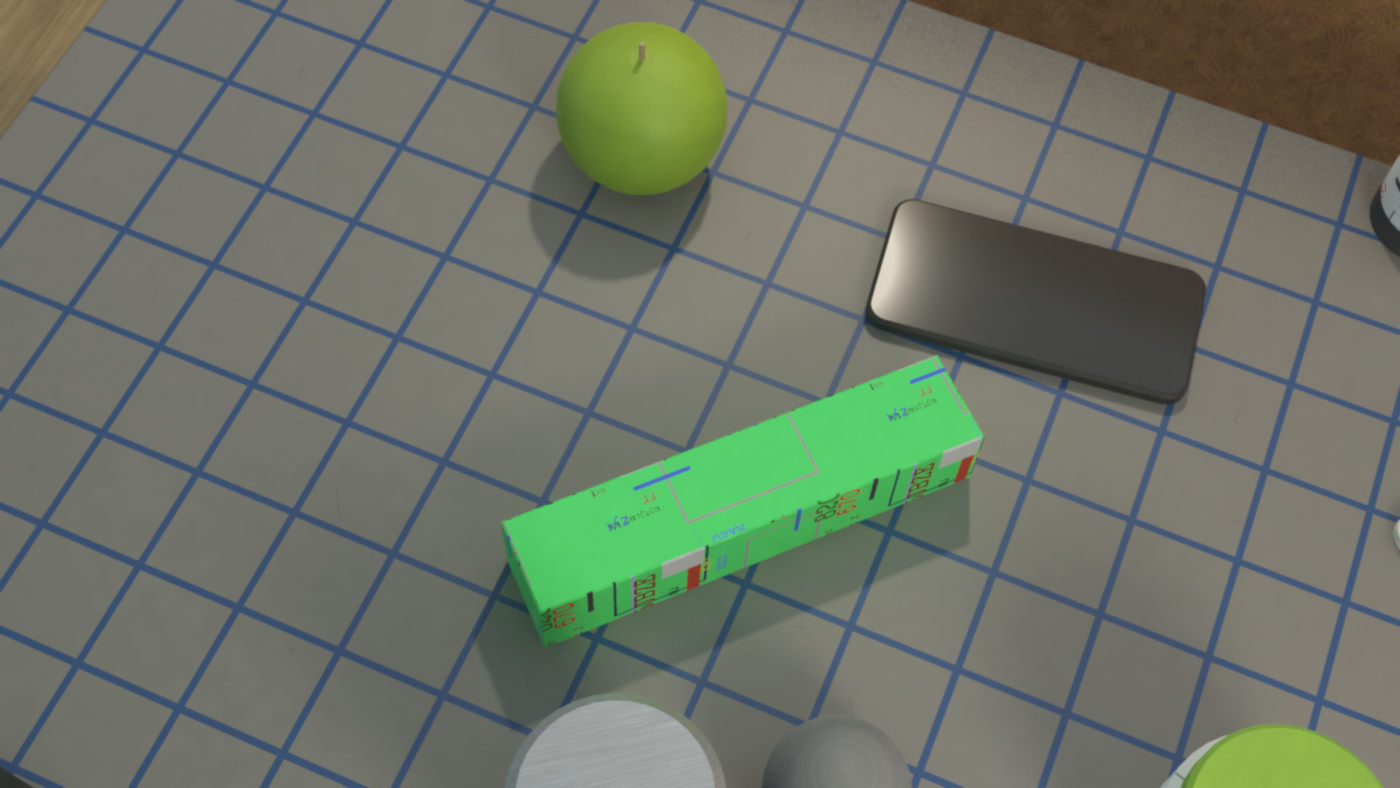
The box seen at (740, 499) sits 719 mm from the camera.
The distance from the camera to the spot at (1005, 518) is 762 mm.
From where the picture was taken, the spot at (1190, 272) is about 814 mm away.
